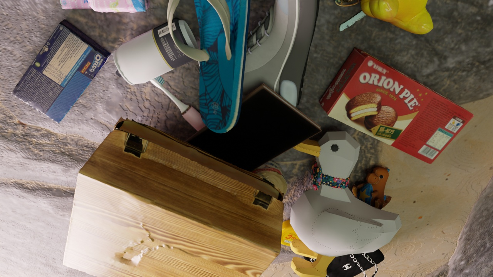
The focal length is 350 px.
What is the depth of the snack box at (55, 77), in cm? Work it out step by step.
Edges: (87, 35), (36, 108)
Actual size: about 14.0 cm
Size in pixels = sqrt((87 - 36)^2 + (108 - 35)^2) = 89 px
Depth = focal length * actual size / size in pixels = 350 * 14.0 / 89 = 55.1 cm
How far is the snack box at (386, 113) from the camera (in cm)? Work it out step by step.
Edges: (334, 76), (451, 142)
Actual size: about 23.2 cm
Size in pixels = sqrt((451 - 334)^2 + (142 - 76)^2) = 134 px
Depth = focal length * actual size / size in pixels = 350 * 23.2 / 134 = 60.6 cm
